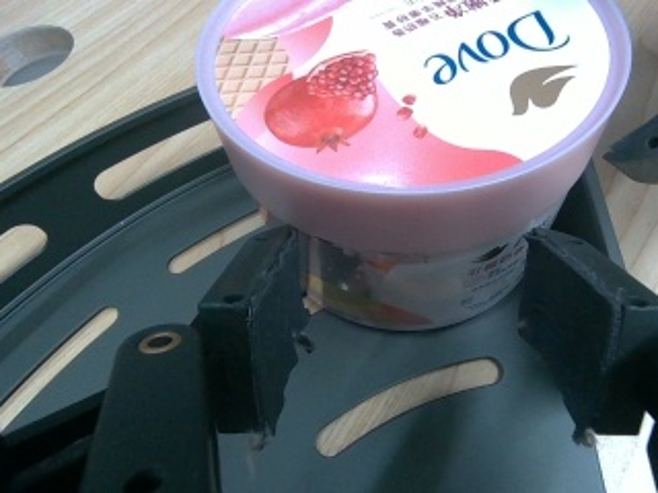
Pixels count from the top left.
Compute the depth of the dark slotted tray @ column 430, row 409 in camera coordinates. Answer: 123 mm.
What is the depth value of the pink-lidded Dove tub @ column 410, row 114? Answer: 90 mm.
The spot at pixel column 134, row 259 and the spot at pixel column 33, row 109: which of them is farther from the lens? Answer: The spot at pixel column 33, row 109.
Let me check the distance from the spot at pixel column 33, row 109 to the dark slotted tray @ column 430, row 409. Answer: 222 mm.
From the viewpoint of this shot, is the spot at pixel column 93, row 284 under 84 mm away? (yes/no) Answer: No.
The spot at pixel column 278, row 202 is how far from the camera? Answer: 84 mm.
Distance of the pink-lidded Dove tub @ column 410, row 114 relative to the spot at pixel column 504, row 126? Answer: 19 mm.
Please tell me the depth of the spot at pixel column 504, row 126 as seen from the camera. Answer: 85 mm.
